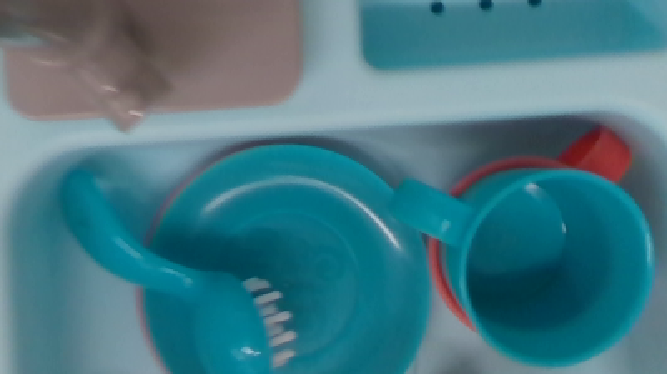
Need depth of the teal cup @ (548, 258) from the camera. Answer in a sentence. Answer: The camera is 33.4 centimetres from the teal cup @ (548, 258).
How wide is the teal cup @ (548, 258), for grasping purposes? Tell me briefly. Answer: Maybe 5.9 centimetres.
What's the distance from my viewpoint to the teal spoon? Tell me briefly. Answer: 32.0 centimetres or so.
